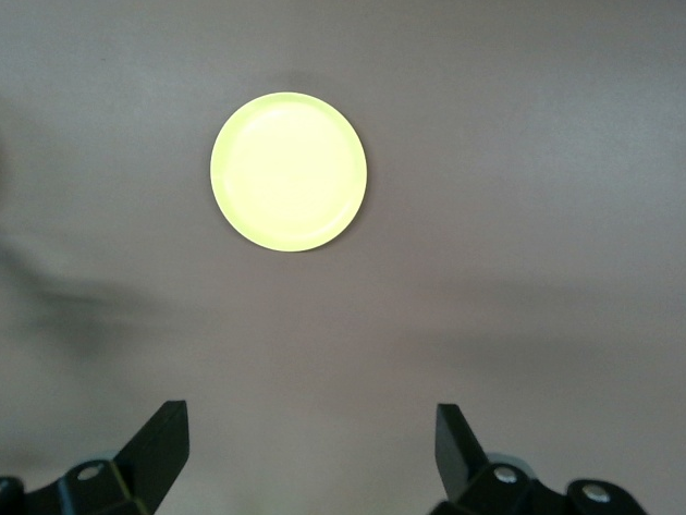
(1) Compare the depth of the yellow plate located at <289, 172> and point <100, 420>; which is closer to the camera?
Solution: yellow plate located at <289, 172>
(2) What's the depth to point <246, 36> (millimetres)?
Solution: 487
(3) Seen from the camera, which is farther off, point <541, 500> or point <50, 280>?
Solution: point <50, 280>
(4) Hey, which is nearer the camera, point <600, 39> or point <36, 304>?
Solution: point <600, 39>
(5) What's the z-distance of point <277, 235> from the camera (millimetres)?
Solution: 522
